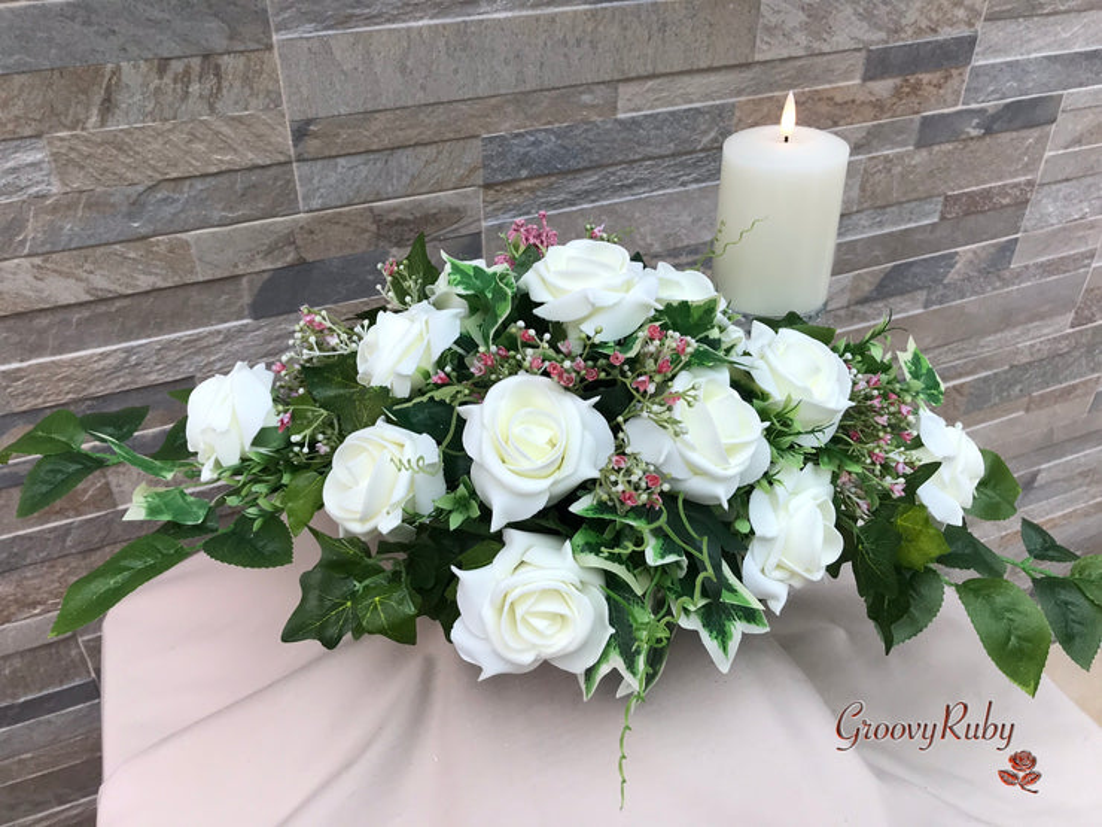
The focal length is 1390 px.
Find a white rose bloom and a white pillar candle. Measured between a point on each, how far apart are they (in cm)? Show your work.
White rose bloom: pixel (530, 608), depth: about 67.1 cm
White pillar candle: pixel (782, 216), depth: about 80.3 cm
Offset in the image plane: about 25.3 cm
Depth offset = 80.3 - 67.1 = 13.2 cm
Distance = sqrt(offset in the image plane^2 + depth offset^2) = sqrt(25.3^2 + 13.2^2) = 28.5 cm
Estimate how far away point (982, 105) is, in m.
1.172
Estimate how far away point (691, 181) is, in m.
1.077
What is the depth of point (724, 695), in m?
0.741
